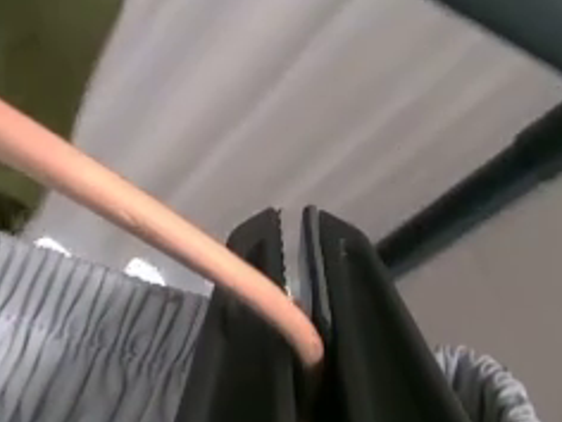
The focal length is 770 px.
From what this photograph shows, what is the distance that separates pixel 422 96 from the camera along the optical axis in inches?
51.13

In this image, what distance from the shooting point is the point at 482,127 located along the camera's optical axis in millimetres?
1426

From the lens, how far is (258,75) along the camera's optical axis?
112.9cm

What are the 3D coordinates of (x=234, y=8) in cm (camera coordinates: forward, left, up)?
(101.0, 6.3, 26.3)

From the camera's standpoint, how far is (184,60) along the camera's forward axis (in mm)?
1060

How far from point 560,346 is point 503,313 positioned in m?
0.120

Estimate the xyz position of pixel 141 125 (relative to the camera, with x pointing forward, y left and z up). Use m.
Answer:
(1.139, 0.210, 0.128)

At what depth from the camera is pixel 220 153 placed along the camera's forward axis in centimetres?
125.9

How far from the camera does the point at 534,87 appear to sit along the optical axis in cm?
136.6

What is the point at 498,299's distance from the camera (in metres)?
1.412

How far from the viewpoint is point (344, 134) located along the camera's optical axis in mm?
1321

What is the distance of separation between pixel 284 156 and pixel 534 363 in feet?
1.846

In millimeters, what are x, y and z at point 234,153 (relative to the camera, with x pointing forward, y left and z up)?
(1270, 80, 94)

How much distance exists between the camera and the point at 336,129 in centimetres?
130.0
